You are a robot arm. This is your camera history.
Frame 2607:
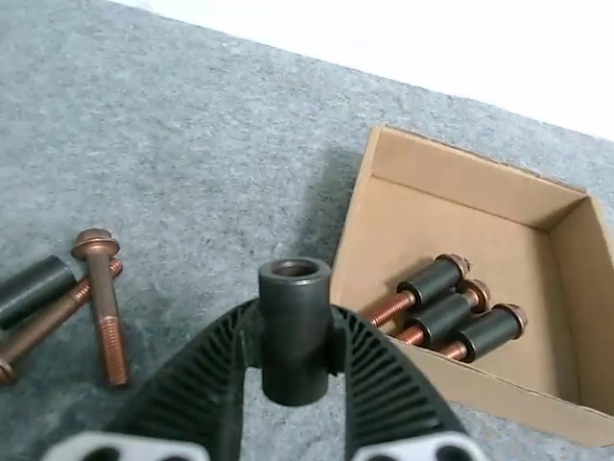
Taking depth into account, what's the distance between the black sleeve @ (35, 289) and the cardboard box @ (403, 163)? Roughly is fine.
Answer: Approximately 9in
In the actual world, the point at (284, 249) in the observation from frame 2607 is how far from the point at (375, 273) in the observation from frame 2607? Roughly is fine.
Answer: Approximately 2in
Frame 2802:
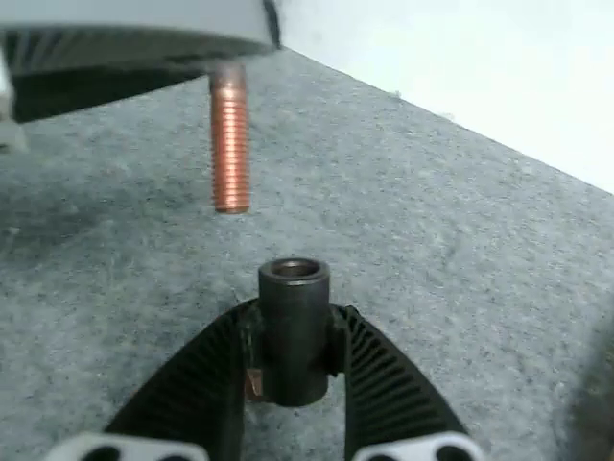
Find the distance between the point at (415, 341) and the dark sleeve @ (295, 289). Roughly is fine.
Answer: Approximately 6in
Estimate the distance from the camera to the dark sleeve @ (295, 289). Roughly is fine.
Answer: Approximately 4in
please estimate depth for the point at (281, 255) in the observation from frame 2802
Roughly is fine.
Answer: Approximately 11in
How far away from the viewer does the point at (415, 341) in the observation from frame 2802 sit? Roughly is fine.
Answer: Approximately 10in
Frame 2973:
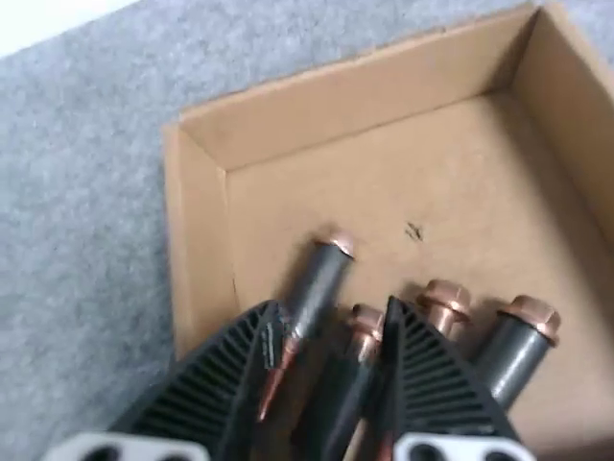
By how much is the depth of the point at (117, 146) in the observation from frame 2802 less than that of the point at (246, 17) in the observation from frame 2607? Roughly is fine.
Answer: 3in
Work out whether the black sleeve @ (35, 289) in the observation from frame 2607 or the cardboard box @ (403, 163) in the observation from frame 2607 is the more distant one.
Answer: The cardboard box
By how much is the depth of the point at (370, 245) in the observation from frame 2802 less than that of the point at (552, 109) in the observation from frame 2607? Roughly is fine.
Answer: 6in
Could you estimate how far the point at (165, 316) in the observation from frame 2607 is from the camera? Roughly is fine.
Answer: Approximately 8in
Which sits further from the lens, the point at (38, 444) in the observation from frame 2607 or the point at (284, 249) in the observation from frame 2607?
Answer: The point at (284, 249) in the observation from frame 2607
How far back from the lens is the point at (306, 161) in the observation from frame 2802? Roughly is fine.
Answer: Approximately 14in
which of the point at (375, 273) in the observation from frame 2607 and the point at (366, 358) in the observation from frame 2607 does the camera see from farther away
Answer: The point at (375, 273) in the observation from frame 2607
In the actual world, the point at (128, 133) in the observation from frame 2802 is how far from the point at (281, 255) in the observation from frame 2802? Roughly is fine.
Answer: Approximately 7in
